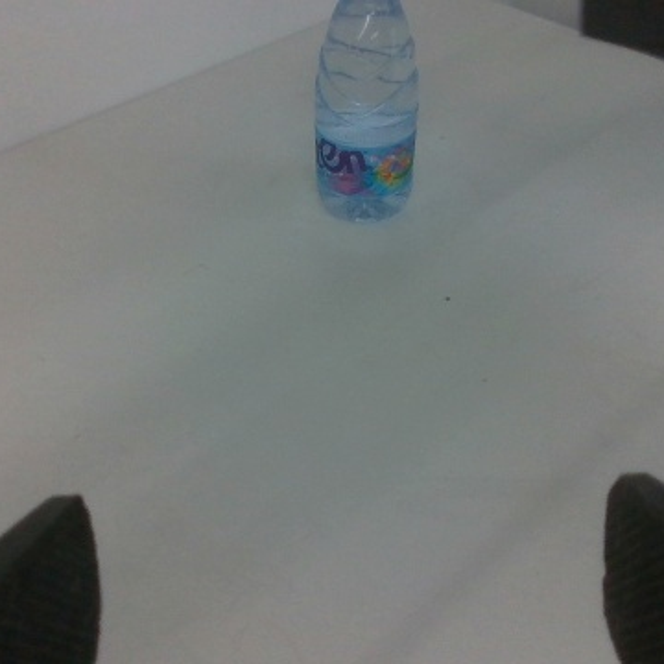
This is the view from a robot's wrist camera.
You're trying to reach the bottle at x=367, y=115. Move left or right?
Right
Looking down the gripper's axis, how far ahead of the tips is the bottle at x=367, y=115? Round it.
16 in
